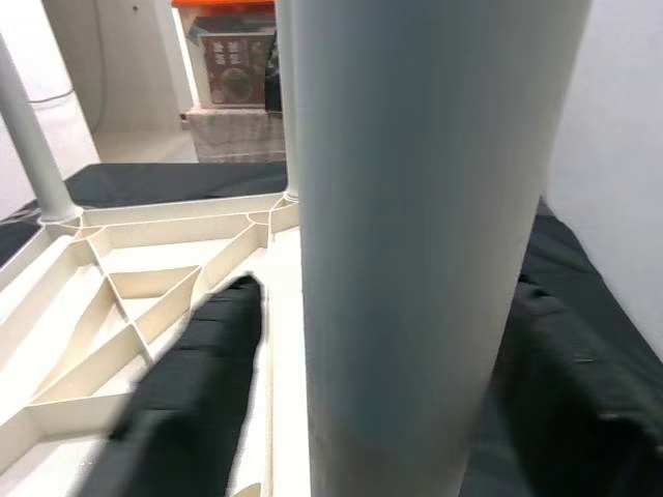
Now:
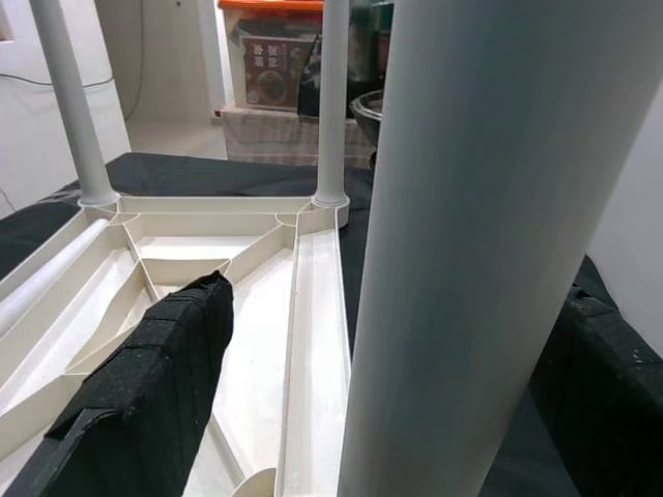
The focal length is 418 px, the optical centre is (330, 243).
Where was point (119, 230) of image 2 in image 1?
[84, 245]
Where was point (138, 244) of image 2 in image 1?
[104, 259]
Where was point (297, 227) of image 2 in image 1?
[271, 225]
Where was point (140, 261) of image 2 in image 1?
[107, 276]
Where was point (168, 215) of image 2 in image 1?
[134, 225]
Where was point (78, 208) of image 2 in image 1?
[38, 227]
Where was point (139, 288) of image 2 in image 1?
[108, 304]
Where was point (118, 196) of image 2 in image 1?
[81, 210]
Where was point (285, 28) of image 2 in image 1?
[243, 23]
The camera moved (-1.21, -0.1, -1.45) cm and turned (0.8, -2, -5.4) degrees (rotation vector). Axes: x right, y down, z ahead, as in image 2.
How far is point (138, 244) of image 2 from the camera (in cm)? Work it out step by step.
Same point in image 1: (104, 259)
Lens distortion: small
Corrected for the turn = (104, 259) rotated by (-0.8, 2, 5.4) degrees = (122, 244)
Parallax in x = 122 - 138 = -16 px
Pixels from centre = 122 - 330 = -208 px
Depth = (focal length * move right - pixels from centre * move ahead) / parallax = (418 * (-1.21) - (-208) * (-1.45)) / (-16) = (-505.78 - 301.6) / (-16) = -807.38 / (-16) = 50.5 cm
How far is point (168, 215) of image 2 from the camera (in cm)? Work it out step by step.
Same point in image 1: (134, 225)
Lens distortion: small
Corrected for the turn = (134, 225) rotated by (-0.8, 2, 5.4) degrees = (154, 214)
Parallax in x = 154 - 168 = -14 px
Pixels from centre = 154 - 330 = -176 px
Depth = (focal length * move right - pixels from centre * move ahead) / parallax = (418 * (-1.21) - (-176) * (-1.45)) / (-14) = (-505.78 - 255.2) / (-14) = -760.98 / (-14) = 54.4 cm
